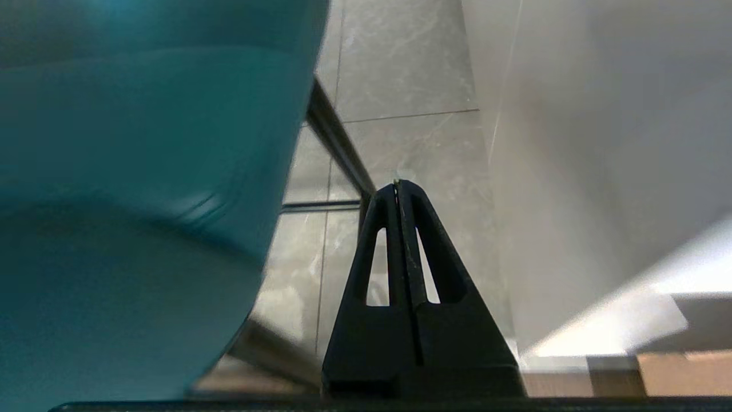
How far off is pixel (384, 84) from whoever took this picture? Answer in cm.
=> I'd estimate 100.3 cm.
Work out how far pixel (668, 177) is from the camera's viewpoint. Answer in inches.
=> That's 7.0 in.
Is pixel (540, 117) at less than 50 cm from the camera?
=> yes
